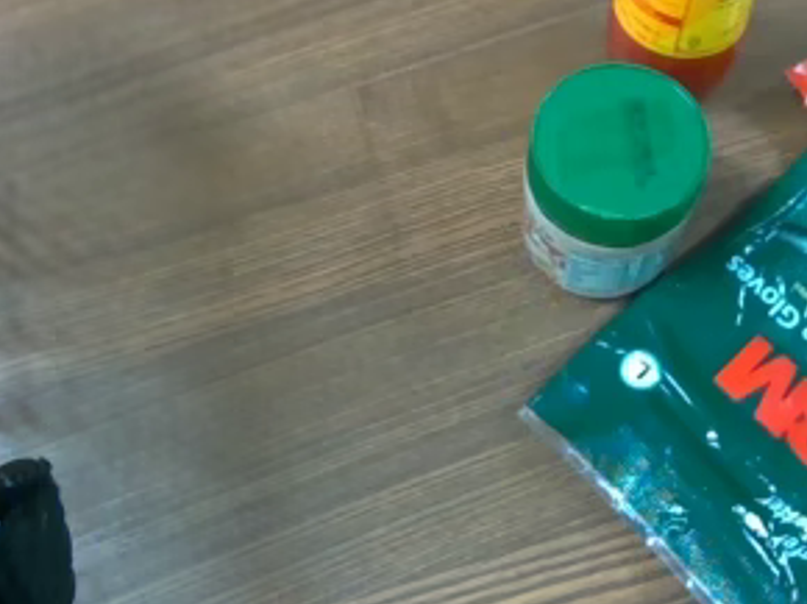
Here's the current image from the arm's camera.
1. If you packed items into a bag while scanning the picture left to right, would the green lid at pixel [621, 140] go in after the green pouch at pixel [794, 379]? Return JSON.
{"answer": "no"}
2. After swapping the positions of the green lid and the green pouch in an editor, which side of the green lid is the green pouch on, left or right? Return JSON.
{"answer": "left"}
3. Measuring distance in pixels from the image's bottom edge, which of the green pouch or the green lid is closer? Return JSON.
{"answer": "the green pouch"}
